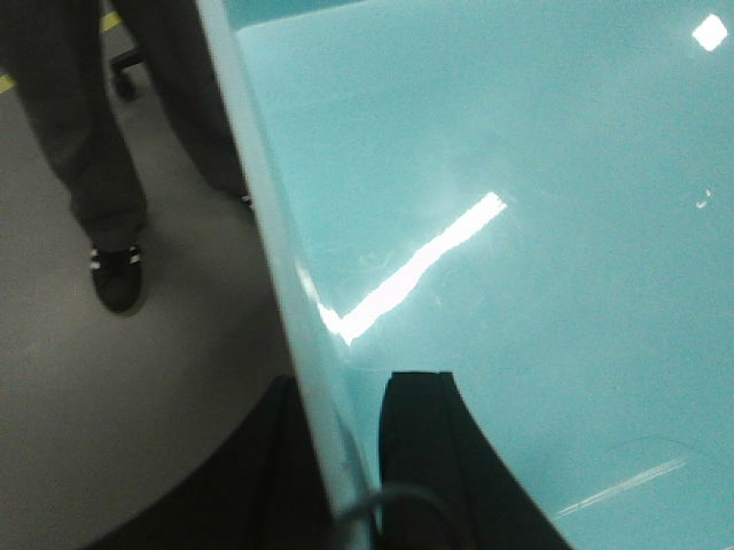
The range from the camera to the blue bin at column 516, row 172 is 20.5 cm.
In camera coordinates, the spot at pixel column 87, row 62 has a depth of 88.4 cm.
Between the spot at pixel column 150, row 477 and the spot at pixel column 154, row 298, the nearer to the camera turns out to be the spot at pixel column 150, row 477.
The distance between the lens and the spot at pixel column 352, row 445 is 9.8 cm.
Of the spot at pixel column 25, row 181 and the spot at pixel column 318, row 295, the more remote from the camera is the spot at pixel column 25, row 181.
